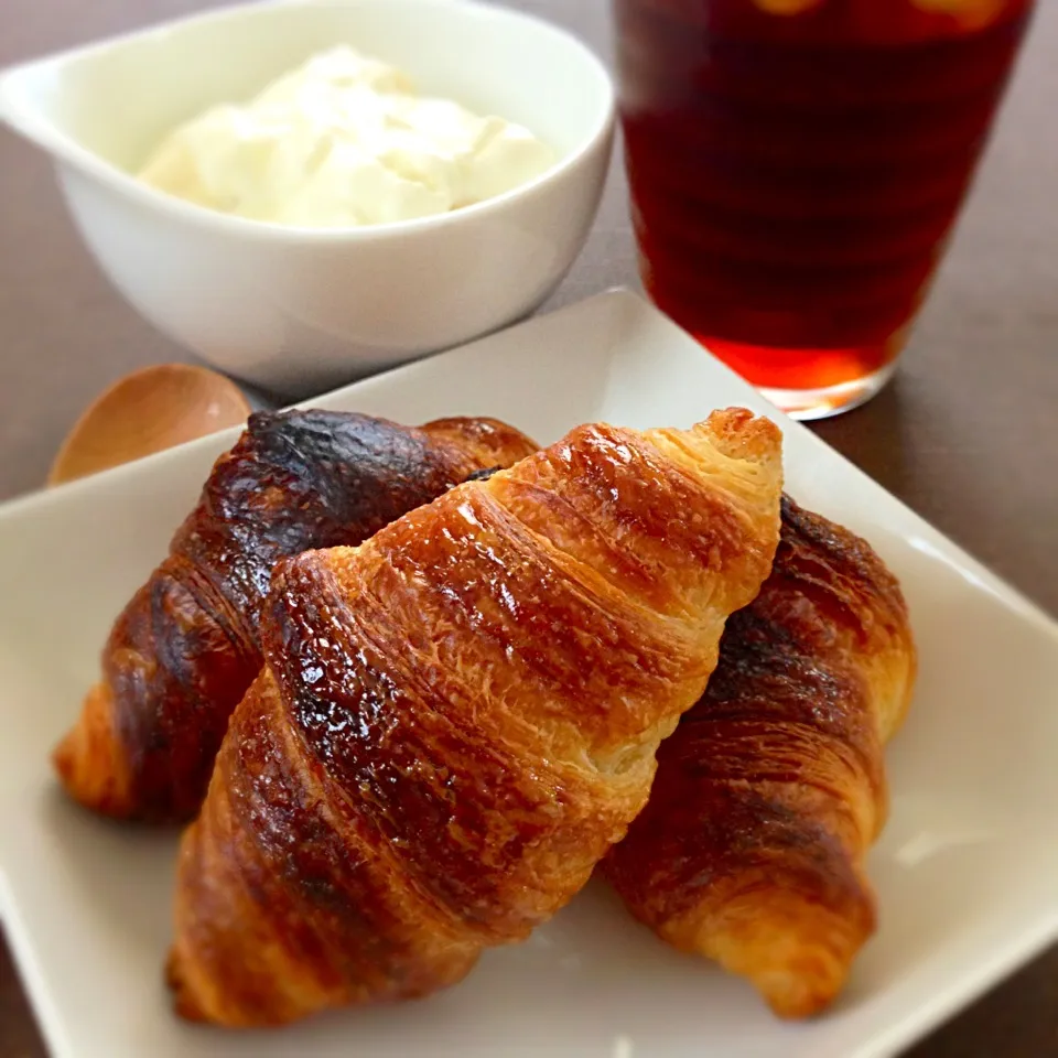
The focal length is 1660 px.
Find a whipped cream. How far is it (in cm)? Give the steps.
Location: (343, 151)
Edges: (144, 164), (548, 148)
Span in pixels = √((548 - 144)² + (164 - 148)²) = 404 px
True span ≈ 7.6 cm
Distance = focal length × true span / span in pixels = 1660 × 7.6 / 404 = 31.2 cm
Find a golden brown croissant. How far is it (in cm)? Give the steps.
Location: (464, 718)
Edges: (182, 1013), (751, 418)
Span in pixels = √((751 - 182)² + (1013 - 418)²) = 823 px
True span ≈ 10.9 cm
Distance = focal length × true span / span in pixels = 1660 × 10.9 / 823 = 22.0 cm
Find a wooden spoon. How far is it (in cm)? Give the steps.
Location: (149, 417)
Edges: (52, 465), (233, 384)
Span in pixels = √((233 - 52)² + (465 - 384)²) = 198 px
True span ≈ 3.8 cm
Distance = focal length × true span / span in pixels = 1660 × 3.8 / 198 = 31.9 cm
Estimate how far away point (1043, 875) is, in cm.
22.7
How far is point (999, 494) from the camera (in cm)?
29.9
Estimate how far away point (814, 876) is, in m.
0.222
